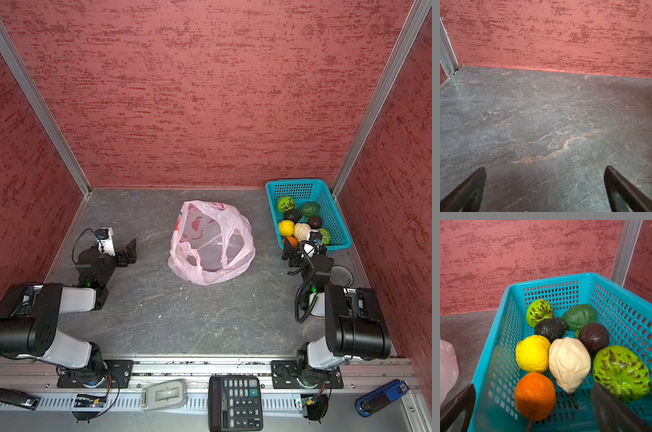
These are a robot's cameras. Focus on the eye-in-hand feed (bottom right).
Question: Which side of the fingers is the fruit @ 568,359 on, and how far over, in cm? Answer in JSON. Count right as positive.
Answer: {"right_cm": 5.8}

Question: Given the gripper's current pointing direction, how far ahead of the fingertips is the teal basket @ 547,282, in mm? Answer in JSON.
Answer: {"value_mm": 304}

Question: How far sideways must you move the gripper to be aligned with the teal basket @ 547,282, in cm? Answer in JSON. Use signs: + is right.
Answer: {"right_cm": 5.1}

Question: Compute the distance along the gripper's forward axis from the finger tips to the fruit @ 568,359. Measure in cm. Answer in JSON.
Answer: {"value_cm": 7.6}

